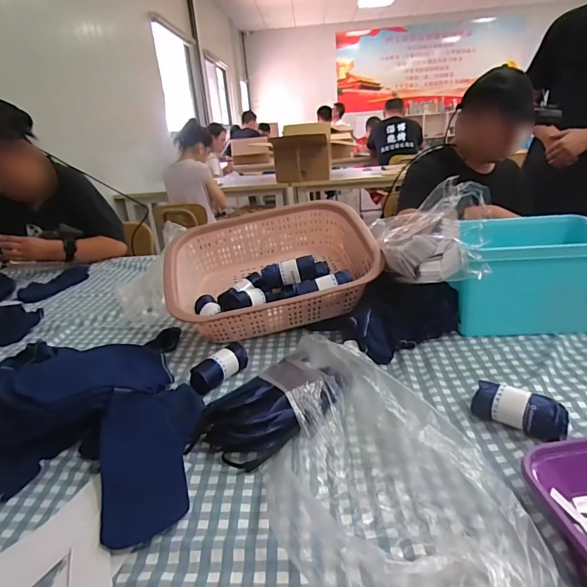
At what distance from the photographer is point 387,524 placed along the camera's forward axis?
0.386 m

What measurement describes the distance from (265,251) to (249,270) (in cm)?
5.9

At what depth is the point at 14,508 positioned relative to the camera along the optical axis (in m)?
0.439

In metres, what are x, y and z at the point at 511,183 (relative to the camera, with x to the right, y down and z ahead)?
(0.835, -0.420, 1.566)

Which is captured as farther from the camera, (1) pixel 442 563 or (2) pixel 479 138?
(2) pixel 479 138

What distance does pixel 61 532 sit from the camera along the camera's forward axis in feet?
1.328

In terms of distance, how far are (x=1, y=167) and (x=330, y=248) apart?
3.210ft

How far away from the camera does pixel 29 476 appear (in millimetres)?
473

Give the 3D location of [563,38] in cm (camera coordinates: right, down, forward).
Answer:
(98.2, -92.7, 148.8)

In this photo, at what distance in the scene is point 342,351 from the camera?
559mm

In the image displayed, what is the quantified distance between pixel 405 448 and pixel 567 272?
41.0 centimetres

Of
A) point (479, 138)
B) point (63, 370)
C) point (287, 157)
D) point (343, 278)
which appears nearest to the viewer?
point (63, 370)

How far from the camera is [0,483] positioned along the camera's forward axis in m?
0.448

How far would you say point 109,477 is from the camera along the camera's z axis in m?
0.447

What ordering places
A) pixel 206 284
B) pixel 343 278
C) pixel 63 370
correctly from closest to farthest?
pixel 63 370 → pixel 343 278 → pixel 206 284

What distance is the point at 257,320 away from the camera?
2.278ft

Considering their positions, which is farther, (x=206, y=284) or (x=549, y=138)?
(x=549, y=138)

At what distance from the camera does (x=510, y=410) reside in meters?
0.479

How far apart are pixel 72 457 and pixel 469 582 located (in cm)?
44.5

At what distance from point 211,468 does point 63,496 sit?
0.161 meters

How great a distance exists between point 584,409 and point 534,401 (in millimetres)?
100

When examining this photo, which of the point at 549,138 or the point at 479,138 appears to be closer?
the point at 479,138

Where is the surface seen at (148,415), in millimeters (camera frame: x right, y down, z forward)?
(-179, 151, 504)
